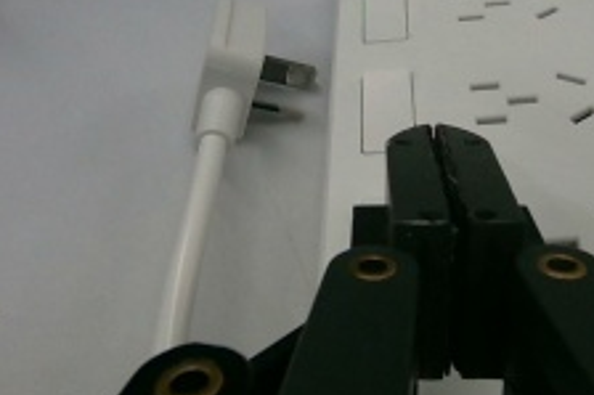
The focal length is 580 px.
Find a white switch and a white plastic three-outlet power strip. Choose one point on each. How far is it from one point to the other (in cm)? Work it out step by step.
White switch: pixel (385, 83), depth ≈ 15.8 cm
White plastic three-outlet power strip: pixel (481, 43), depth ≈ 16.8 cm
Difference in the image plane ≈ 3.0 cm
Depth difference = 16.8 - 15.8 = 1.0 cm
Straight-line distance = sqrt(difference in the image plane^2 + depth difference^2) = sqrt(3.0^2 + 1.0^2) = 3.2 cm
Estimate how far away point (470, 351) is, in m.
0.075
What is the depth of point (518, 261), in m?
0.070
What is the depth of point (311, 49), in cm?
21.3
